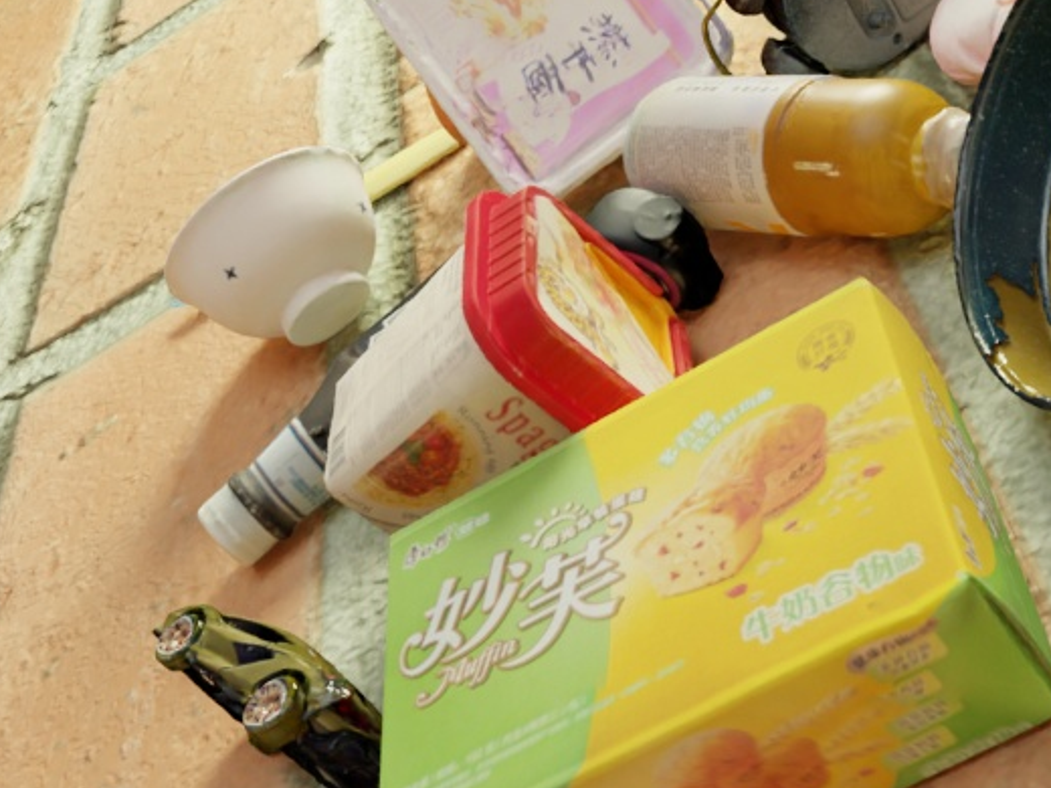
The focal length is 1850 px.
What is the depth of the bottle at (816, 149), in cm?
77.5
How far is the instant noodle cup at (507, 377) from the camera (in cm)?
74.4
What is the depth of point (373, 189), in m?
1.056
